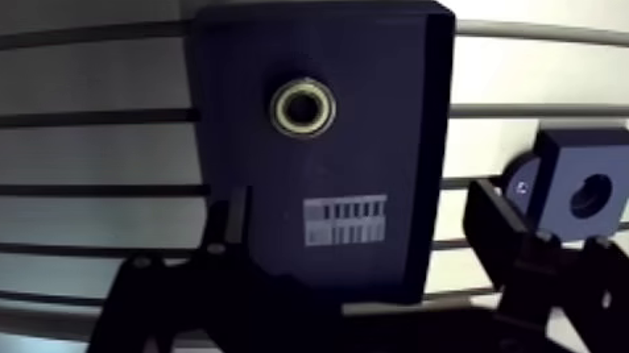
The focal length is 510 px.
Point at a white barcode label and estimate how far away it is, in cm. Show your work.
Location: (346, 220)
Endpoints: (304, 223), (385, 218)
Apparent size = sqrt((385 - 304)**2 + (223 - 218)**2) = 81 px
Physical size ~ 5.1 cm
Depth = focal length * physical size / apparent size = 510 * 5.1 / 81 = 32.1 cm
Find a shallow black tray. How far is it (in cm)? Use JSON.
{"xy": [389, 75], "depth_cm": 26.4}
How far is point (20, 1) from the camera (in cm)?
24.6
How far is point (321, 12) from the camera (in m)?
0.235
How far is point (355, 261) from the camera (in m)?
0.321
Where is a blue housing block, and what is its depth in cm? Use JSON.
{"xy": [587, 187], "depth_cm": 29.9}
